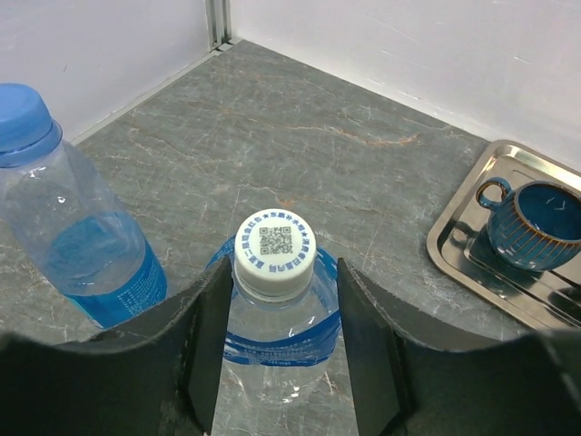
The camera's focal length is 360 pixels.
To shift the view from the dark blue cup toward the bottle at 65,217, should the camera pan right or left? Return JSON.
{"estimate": "left"}
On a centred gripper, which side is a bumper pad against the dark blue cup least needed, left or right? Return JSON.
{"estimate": "left"}
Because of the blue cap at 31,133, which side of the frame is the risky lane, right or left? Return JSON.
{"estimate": "left"}
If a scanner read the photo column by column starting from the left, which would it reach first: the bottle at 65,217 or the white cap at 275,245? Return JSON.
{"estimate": "the bottle"}
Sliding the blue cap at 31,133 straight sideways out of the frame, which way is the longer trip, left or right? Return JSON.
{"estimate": "right"}
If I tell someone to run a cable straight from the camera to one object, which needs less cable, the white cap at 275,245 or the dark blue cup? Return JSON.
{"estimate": "the white cap"}
